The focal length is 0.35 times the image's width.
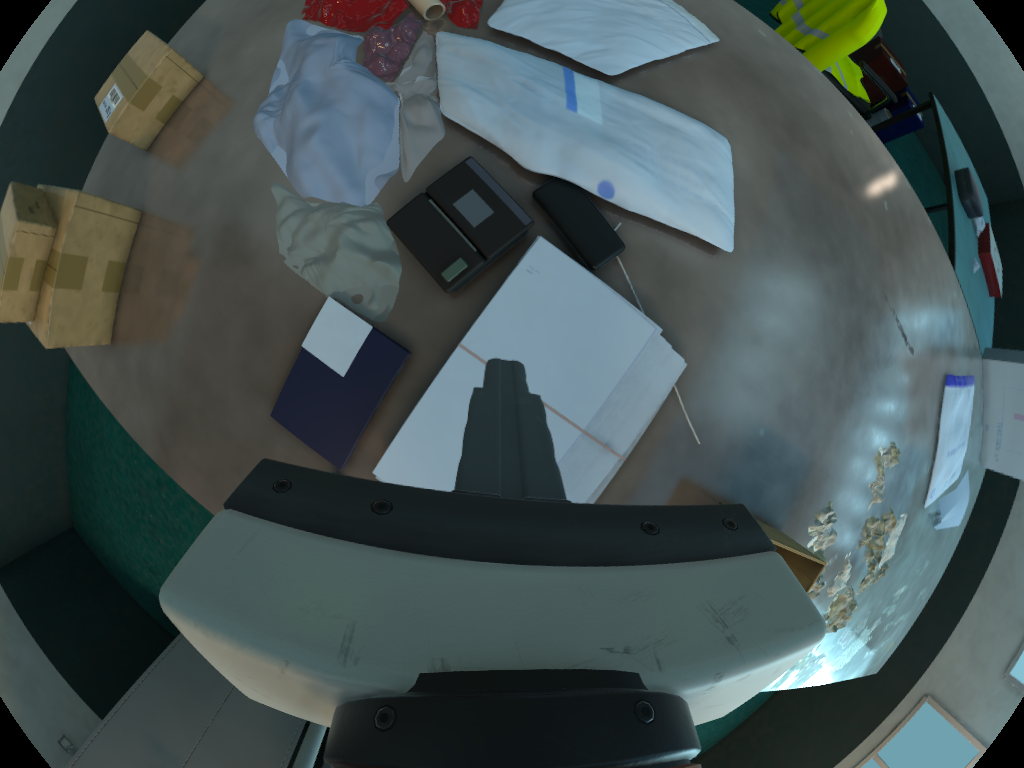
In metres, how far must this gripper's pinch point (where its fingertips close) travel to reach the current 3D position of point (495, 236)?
0.172

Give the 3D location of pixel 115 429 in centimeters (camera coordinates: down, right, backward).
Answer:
(24.5, -213.2, -108.2)

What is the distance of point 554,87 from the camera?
0.290 meters

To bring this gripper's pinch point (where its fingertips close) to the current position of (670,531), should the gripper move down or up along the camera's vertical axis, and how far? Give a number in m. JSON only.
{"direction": "down", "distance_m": 0.036}

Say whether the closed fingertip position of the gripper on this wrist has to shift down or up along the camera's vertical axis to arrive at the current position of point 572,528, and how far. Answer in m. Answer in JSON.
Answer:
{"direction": "down", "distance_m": 0.033}

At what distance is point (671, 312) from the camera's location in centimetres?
36.5

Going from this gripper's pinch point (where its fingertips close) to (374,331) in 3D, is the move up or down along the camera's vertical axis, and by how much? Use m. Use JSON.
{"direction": "up", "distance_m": 0.049}

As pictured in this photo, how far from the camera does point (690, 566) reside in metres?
0.061

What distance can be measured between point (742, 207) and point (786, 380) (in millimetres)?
232

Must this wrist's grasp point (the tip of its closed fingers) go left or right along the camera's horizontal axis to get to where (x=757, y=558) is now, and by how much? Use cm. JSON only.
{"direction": "right", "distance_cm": 6.1}

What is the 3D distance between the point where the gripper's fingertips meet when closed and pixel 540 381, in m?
0.132

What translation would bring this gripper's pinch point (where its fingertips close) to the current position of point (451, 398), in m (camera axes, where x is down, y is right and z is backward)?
(0.016, -0.051, -0.126)

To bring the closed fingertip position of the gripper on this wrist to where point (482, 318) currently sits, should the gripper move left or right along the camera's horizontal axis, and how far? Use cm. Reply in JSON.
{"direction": "left", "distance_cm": 2.2}

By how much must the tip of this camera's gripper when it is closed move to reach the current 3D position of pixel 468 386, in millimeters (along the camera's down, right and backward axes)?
(5, -35, -126)

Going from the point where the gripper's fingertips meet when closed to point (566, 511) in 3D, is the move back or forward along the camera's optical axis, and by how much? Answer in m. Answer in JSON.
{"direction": "back", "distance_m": 0.132}

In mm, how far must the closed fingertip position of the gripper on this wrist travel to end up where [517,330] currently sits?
131

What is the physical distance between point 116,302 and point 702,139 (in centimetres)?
86.2

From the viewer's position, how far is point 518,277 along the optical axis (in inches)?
12.77

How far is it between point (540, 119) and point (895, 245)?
71.7 cm

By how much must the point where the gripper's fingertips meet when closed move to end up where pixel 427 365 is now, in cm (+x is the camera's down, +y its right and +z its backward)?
(-1.6, -8.0, -15.0)
